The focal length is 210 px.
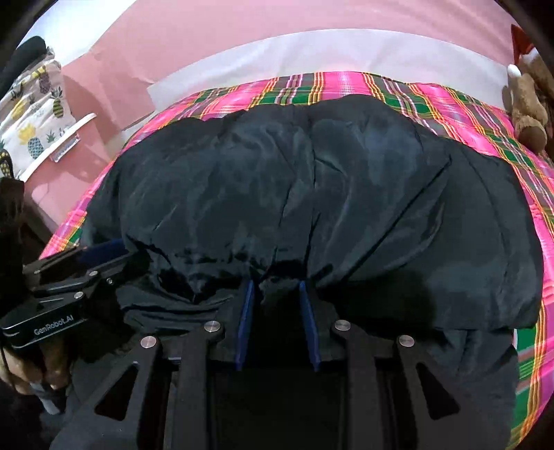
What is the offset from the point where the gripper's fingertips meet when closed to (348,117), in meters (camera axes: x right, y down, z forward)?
(0.056, -0.126, 0.013)

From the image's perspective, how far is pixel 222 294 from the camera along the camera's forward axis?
0.392 feet

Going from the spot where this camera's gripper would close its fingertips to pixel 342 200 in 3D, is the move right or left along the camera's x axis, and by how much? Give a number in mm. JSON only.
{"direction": "right", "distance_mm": 37}

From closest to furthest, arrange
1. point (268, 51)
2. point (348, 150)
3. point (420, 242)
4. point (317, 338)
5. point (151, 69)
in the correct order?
1. point (317, 338)
2. point (420, 242)
3. point (348, 150)
4. point (268, 51)
5. point (151, 69)

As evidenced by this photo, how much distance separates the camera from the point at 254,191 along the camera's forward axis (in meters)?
0.122

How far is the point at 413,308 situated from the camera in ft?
0.300

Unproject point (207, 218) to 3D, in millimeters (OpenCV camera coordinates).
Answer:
(-40, -8, 124)

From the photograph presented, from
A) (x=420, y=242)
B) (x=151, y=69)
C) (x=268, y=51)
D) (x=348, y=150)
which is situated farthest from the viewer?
(x=151, y=69)

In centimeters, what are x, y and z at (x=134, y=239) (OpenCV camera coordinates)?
(-10.9, 0.5, 14.0)

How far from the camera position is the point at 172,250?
12.5 centimetres

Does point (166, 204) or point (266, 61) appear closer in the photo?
point (166, 204)

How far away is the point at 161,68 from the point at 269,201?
911 mm

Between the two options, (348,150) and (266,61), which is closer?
(348,150)

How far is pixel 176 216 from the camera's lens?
0.127 m

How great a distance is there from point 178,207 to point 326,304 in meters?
0.106

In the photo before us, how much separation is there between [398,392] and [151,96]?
1.097 metres

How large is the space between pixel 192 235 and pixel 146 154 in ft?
0.390

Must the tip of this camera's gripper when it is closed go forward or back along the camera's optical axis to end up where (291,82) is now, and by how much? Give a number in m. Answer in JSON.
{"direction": "forward", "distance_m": 0.358}

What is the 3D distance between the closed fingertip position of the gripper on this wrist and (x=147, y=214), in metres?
0.109

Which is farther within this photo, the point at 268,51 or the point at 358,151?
the point at 268,51

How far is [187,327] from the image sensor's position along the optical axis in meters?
0.109

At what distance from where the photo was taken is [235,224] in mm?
122

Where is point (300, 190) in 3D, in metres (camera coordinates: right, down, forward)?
(0.015, -0.024, 0.121)

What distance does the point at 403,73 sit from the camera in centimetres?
41.5

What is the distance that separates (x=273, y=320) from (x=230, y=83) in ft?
2.542

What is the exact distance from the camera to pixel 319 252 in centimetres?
11.1

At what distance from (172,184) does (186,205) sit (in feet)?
0.079
